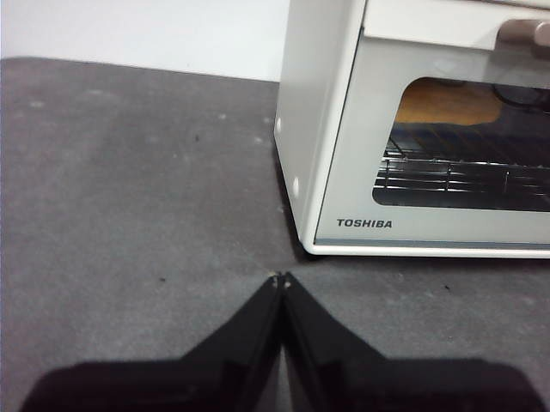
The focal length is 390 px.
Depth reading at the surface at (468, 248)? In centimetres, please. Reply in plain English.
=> That's 30 cm.
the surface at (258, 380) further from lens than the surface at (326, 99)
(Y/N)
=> N.
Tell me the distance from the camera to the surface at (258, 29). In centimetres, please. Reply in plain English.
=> I'd say 66 cm.
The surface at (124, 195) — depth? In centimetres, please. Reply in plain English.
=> Roughly 36 cm from the viewpoint.
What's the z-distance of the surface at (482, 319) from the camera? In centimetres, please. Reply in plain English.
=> The depth is 28 cm.
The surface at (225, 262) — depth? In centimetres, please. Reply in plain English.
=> About 30 cm.
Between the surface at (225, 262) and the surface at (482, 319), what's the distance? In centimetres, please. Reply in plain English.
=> ~19 cm
